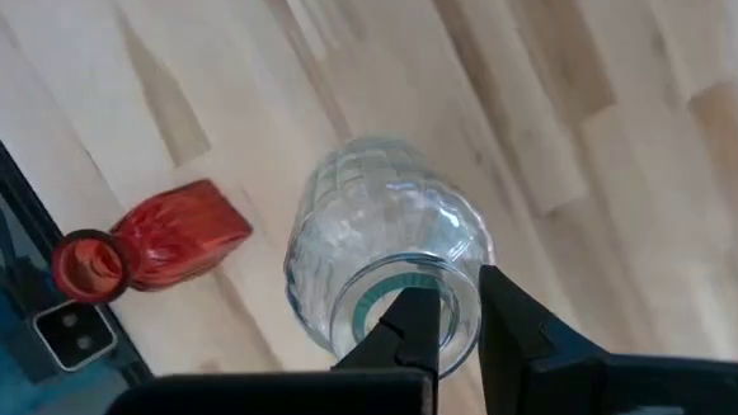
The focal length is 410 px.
Can you estimate how wide the red vase actually is? I need it in inches. A rough figure will do. Just the number. Answer: 2
Need the red vase's length. I need it in inches. A rough figure will do. Just the number. Answer: 5
how far the red vase near x=179, y=232 from the vase lip near x=89, y=234
I need it in inches. A rough figure will do. Just the number. Answer: 2
